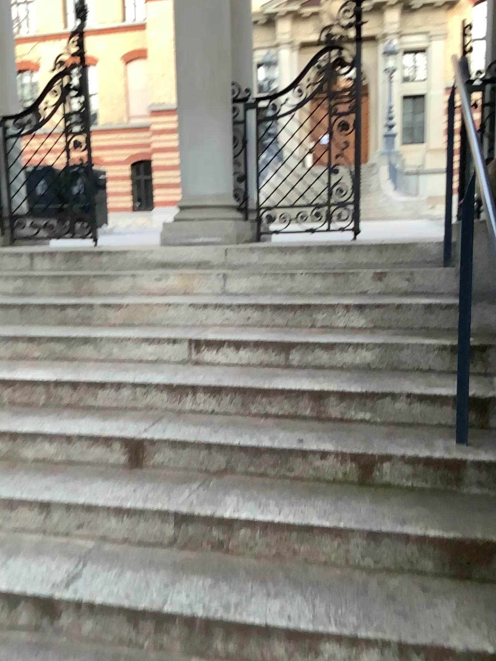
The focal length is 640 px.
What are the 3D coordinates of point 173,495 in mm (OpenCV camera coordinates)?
(-267, 592, 2294)

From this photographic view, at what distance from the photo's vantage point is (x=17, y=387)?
297 cm

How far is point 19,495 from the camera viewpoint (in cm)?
233

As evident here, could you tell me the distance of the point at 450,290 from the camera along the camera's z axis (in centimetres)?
335

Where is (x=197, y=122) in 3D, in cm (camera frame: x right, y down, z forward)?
(-35, -145, 444)

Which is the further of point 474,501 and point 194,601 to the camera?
point 474,501

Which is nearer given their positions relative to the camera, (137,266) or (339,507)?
(339,507)

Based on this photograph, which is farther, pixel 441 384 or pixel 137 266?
pixel 137 266

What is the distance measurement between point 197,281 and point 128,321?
485mm

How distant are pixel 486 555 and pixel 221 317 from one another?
6.07ft

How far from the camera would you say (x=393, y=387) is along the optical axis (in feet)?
9.00

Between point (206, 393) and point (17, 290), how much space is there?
1.66m

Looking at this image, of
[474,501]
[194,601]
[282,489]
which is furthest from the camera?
[282,489]

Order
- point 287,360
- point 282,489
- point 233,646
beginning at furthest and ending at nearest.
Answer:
point 287,360 > point 282,489 > point 233,646

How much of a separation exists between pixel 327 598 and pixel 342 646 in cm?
16

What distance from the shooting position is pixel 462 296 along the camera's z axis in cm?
273

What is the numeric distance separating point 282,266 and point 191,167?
4.03ft

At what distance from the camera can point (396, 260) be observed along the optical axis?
369 centimetres

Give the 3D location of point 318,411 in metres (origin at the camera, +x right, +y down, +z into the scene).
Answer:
(0.29, 0.34, 2.66)

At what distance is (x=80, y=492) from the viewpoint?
2.32 m

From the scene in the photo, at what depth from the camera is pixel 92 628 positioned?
1.88m

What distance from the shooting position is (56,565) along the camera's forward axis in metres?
2.06

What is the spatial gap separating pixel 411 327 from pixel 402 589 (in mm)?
1503
